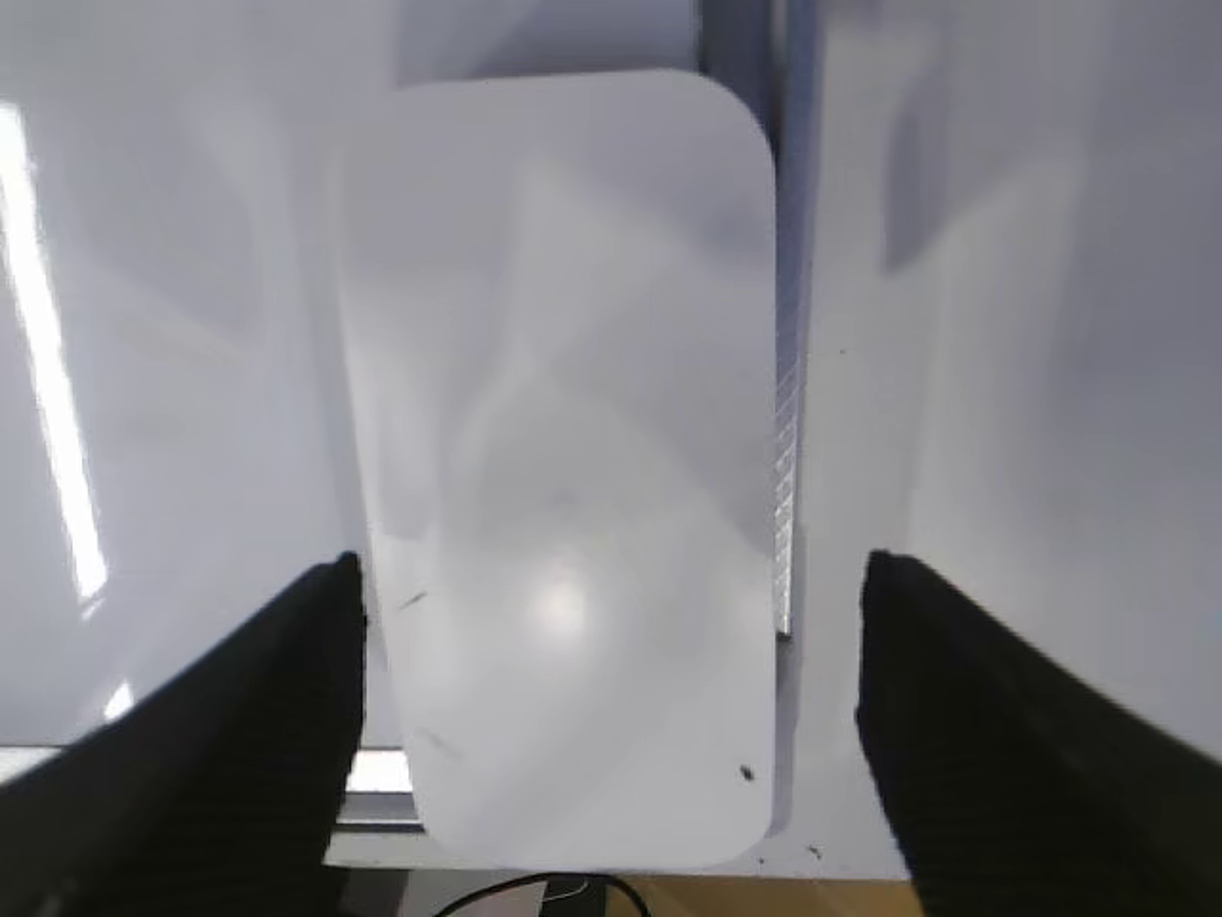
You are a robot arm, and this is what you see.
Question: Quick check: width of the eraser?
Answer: 59 millimetres

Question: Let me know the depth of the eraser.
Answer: I'd say 134 millimetres.

